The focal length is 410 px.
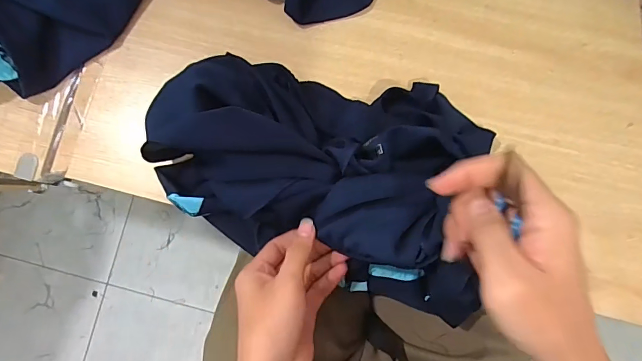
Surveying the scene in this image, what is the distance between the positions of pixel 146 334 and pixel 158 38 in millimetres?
1053

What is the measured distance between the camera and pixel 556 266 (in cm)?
24.0

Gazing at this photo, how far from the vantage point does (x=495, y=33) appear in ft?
1.485

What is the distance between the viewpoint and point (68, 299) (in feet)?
4.097

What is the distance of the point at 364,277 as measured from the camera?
1.430ft

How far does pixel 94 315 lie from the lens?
124.7cm

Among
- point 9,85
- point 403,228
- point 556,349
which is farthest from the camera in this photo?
point 9,85

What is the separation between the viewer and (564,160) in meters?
0.440

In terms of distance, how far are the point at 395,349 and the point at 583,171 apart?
28.0 centimetres

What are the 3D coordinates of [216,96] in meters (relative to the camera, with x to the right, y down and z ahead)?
(-0.097, -0.078, 0.378)

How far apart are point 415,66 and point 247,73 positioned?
7.29 inches

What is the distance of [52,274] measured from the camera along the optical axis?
49.16 inches

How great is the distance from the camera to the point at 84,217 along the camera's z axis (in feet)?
4.109

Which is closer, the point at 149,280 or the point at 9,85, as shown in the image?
the point at 9,85

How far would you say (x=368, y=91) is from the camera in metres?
0.448

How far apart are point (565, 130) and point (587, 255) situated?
135 mm

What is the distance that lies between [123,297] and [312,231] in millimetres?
1087

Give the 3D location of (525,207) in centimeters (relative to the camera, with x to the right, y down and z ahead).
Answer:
(12.5, 1.7, 25.0)

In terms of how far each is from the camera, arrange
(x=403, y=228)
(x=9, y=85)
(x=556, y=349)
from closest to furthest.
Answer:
(x=556, y=349) < (x=403, y=228) < (x=9, y=85)

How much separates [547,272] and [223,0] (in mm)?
423

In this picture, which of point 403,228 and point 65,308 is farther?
point 65,308

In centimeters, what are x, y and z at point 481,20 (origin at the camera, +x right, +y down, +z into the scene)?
(17.8, -17.8, 45.3)
